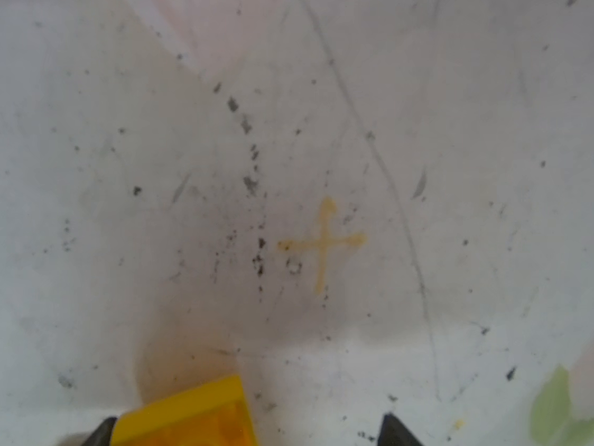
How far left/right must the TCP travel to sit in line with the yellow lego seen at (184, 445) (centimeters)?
Best guess: 1.6 centimeters to the left.

